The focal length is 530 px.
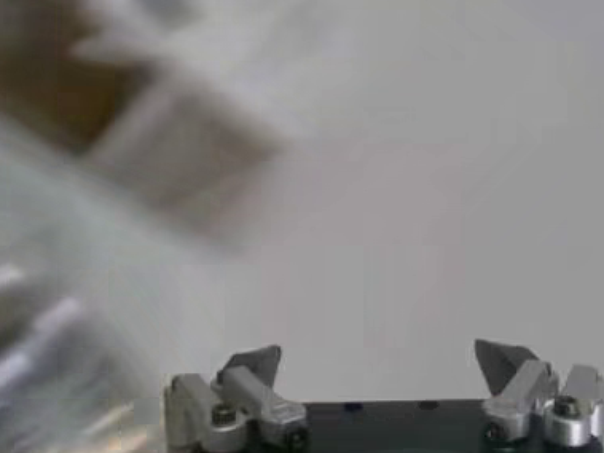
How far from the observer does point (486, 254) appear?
0.409 meters

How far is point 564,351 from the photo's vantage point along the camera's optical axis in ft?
1.216

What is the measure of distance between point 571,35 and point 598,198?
0.509 feet

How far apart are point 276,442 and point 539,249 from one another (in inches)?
12.85

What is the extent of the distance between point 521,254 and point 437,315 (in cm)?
8.3

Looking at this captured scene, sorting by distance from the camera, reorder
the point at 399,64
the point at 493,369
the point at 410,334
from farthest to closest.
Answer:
1. the point at 399,64
2. the point at 410,334
3. the point at 493,369

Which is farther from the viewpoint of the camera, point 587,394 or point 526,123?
point 526,123

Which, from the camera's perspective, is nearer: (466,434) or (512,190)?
(466,434)

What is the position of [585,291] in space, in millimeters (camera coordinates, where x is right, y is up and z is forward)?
(218, -50, 379)

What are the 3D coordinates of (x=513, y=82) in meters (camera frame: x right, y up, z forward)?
(0.187, 0.128, 0.447)

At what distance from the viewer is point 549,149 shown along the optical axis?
0.422 m

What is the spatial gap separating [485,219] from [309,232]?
147 millimetres

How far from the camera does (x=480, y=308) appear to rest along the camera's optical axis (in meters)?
0.399

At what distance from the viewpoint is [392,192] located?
17.40 inches

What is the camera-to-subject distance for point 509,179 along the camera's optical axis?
42.2cm

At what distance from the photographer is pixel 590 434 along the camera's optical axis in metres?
0.135

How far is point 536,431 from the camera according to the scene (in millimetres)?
139

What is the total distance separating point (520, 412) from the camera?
137 millimetres

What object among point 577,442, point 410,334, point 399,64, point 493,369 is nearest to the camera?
point 577,442

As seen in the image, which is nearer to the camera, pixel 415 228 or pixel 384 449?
pixel 384 449

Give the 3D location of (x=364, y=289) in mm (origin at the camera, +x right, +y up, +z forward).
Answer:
(52, -52, 428)

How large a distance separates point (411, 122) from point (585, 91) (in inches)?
5.97

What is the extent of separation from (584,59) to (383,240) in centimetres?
23.9
